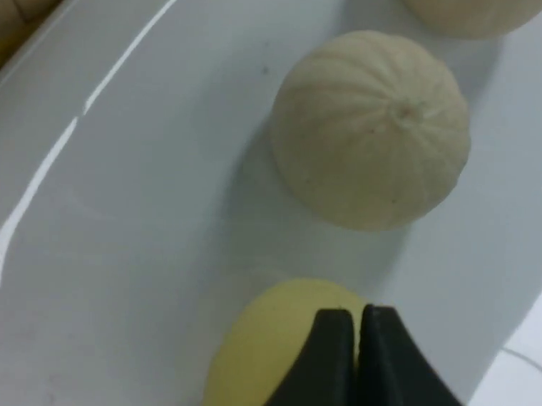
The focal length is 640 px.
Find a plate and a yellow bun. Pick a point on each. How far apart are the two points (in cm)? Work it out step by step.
Plate: pixel (93, 223), depth ≈ 16.2 cm
Yellow bun: pixel (257, 352), depth ≈ 14.5 cm
Difference across the image ≈ 5.2 cm
Depth difference = 16.2 - 14.5 = 1.7 cm
Straight-line distance = sqrt(difference across the image^2 + depth difference^2) = sqrt(5.2^2 + 1.7^2) = 5.5 cm
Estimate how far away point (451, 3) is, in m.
0.179
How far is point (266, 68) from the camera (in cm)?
18.0
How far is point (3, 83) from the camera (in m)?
0.146
